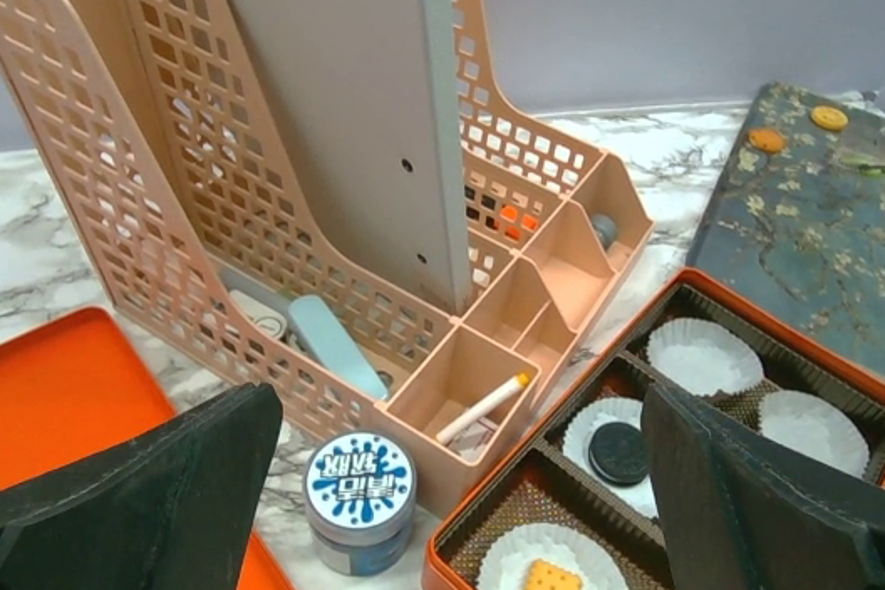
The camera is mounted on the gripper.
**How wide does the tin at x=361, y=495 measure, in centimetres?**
6.0 centimetres

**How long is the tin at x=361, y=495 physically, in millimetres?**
86 millimetres

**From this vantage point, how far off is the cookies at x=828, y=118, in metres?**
0.819 metres

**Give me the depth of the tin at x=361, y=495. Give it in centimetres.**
36.7 centimetres

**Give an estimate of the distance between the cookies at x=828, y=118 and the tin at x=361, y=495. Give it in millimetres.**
760 millimetres

